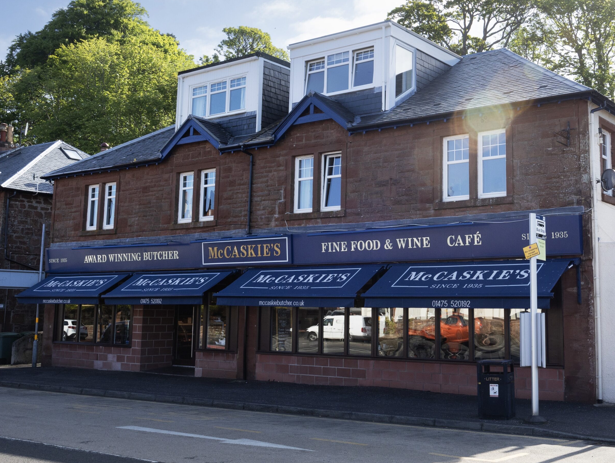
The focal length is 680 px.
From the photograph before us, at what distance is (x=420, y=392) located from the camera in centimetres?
1642

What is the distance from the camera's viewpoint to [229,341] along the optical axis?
20608 mm

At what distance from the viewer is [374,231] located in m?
17.7

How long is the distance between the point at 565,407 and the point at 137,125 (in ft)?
109

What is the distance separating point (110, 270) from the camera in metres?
23.9

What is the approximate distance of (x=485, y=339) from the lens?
16.2 meters

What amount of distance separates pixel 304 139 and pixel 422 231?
4891mm

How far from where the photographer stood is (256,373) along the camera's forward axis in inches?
778

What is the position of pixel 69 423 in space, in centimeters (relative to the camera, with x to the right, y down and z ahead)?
(-406, 329, 1168)

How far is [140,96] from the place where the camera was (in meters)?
41.0

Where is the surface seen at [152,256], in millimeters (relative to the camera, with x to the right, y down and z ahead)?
(-5127, 818, 22579)

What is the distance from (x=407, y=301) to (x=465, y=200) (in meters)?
3.00

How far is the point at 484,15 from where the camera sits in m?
34.8

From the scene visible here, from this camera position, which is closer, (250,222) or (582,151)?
(582,151)

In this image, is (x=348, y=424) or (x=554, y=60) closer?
(x=348, y=424)

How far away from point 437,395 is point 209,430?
6626mm

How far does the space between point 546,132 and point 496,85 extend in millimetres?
2681

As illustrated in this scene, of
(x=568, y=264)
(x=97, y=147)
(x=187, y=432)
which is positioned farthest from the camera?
(x=97, y=147)

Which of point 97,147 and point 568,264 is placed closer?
point 568,264

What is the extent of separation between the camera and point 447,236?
16579 mm

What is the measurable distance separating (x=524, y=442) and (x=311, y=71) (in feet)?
45.8

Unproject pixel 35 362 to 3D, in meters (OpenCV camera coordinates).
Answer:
(-9.82, 4.71, 24.64)

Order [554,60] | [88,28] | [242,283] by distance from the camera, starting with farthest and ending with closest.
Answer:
[88,28] → [554,60] → [242,283]
